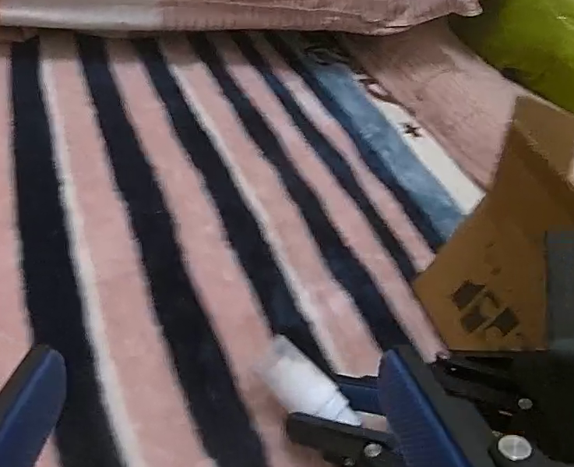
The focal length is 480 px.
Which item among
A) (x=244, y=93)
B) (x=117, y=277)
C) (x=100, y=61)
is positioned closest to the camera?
(x=117, y=277)

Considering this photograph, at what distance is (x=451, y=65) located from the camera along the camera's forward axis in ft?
2.11

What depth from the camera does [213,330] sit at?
0.27 meters

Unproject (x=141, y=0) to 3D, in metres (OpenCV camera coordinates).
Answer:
(-0.139, -0.233, 0.419)

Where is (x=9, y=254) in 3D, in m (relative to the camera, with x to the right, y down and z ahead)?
(-0.154, 0.013, 0.235)

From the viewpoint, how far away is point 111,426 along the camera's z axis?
7.90 inches

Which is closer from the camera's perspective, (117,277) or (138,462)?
(138,462)

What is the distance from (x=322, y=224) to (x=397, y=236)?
79 millimetres

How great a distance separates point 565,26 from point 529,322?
63.3 centimetres

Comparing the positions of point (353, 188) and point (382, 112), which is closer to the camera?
point (353, 188)

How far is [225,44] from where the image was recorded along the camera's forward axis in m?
0.56

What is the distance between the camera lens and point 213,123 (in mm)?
421

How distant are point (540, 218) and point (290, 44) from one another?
19.43 inches

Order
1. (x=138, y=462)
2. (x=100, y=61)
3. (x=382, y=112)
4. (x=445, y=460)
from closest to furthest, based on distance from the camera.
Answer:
(x=445, y=460) → (x=138, y=462) → (x=100, y=61) → (x=382, y=112)

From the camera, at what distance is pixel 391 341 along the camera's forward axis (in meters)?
0.32

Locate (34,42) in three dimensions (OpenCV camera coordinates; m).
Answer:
(-0.246, -0.191, 0.399)

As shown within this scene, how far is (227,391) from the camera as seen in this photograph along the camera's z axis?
0.799 feet

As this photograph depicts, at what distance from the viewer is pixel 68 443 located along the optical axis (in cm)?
18.4

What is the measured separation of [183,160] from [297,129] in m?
0.15

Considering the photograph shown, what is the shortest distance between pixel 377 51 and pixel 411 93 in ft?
0.29

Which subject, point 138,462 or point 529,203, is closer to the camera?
point 138,462

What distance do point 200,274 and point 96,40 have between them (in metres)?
0.31

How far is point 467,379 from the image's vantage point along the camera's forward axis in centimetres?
22.3
